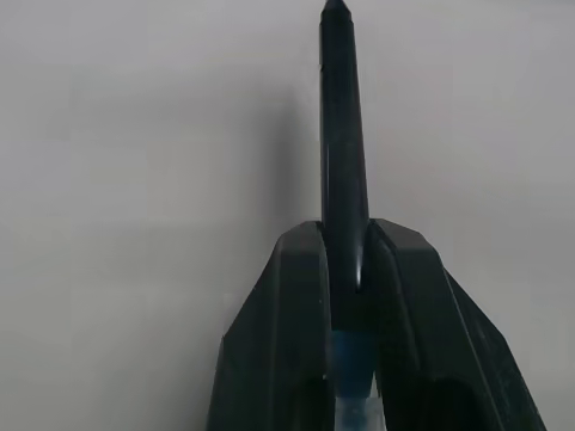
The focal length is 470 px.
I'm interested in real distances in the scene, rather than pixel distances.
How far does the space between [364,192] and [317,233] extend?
14 millimetres

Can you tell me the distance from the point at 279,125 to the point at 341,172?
5.7 cm

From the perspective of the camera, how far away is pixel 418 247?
0.248ft

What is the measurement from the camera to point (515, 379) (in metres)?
0.06

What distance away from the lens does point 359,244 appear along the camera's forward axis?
0.09 m

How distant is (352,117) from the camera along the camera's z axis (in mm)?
99

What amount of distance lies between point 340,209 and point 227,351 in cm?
3.7

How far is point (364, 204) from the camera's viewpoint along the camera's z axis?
3.59 inches

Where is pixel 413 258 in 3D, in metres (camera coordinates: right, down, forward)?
(0.020, 0.007, 0.073)

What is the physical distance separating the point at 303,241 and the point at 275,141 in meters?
0.07

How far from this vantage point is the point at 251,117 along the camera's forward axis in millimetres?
150

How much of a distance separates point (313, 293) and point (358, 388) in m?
0.03

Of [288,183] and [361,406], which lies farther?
[288,183]

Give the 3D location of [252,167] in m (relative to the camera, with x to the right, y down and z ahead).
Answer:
(-0.010, -0.014, 0.141)

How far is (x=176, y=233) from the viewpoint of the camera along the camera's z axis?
0.435 feet

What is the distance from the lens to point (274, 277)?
0.07m

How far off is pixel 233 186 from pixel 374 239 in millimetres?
65

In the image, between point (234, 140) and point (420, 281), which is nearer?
point (420, 281)

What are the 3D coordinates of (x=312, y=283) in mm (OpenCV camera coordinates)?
(4, 10, 69)

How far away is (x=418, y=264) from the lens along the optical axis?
0.237 feet

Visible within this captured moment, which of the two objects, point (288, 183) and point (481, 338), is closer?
point (481, 338)
